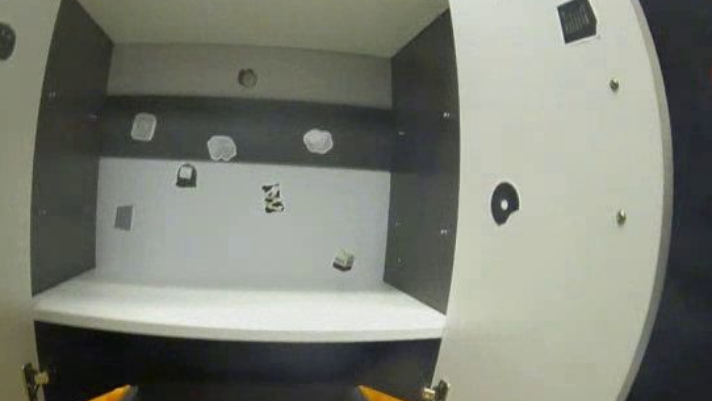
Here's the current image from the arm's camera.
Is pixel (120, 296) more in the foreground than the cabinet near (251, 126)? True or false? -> true
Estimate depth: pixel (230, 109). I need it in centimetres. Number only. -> 64.1
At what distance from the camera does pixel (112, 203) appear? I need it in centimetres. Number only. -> 58.7
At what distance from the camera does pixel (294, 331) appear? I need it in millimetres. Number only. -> 410
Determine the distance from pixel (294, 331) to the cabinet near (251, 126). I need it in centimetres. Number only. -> 39.1
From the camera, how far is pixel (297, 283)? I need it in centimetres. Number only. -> 64.3
